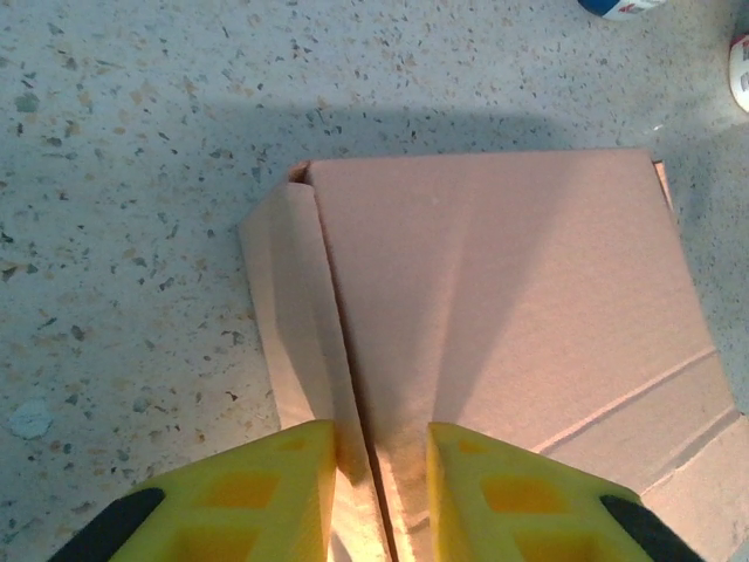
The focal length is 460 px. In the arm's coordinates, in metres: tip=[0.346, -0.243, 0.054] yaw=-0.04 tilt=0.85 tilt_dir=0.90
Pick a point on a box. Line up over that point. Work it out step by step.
Box: pixel (506, 295)
Going straight down, the gripper lands at: (380, 447)
Gap right in the picture ≈ 0.035 m
Gap up in the picture ≈ 0.034 m
Picture right, in the arm's axes = (cos(yaw), sin(yaw)) = (cos(-0.04), sin(-0.04)) = (0.999, -0.040)
Picture up, in the arm's axes = (-sin(yaw), cos(yaw)) = (0.040, 0.999)
Move = gap right * picture right + gap up * picture up = 0.035 * (0.999, -0.040) + 0.034 * (0.040, 0.999) = (0.036, 0.033) m
Goal = tip + move = (0.346, -0.243) + (0.036, 0.033) = (0.382, -0.210) m
Distance to move = sqrt(0.036^2 + 0.033^2) = 0.049 m
Already lined up (within 0.02 m)? 0.049 >= 0.02, so no
